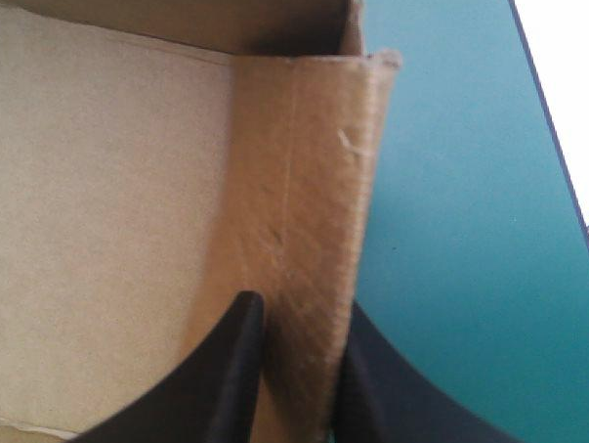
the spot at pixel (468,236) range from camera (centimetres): 21.0
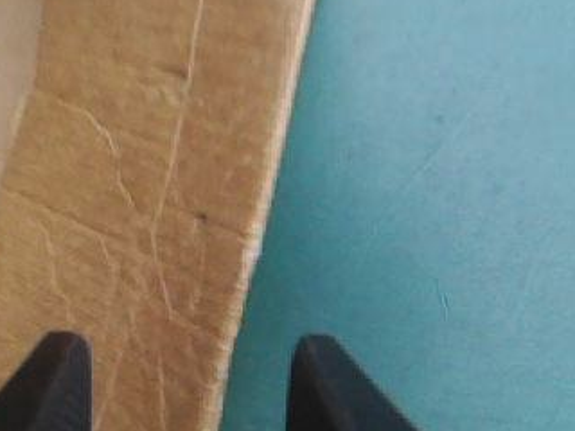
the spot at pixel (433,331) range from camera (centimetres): 28.4
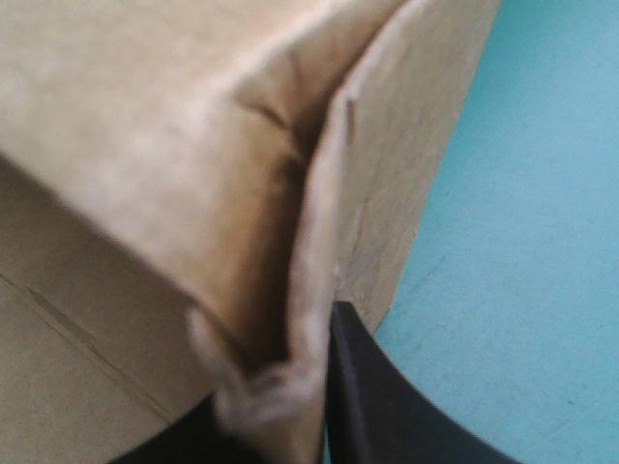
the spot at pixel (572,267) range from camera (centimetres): 23.5
